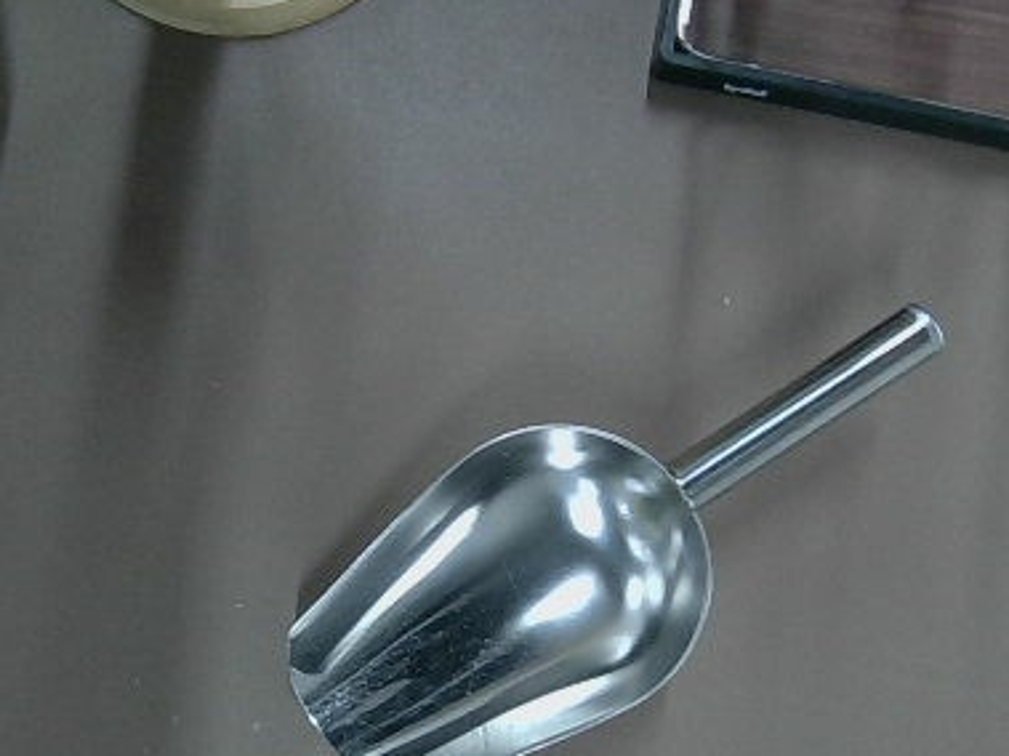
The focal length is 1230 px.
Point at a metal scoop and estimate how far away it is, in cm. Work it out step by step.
Pixel: (531, 600)
Opposite edges: (575, 426), (687, 650)
Size in the image = √((687 − 575)² + (650 − 426)²) = 250 px
True size ≈ 8.1 cm
Depth = focal length × true size / size in the image = 1230 × 8.1 / 250 = 39.9 cm
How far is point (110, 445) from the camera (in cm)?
42.7
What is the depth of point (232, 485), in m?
0.43
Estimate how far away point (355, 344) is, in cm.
43.2
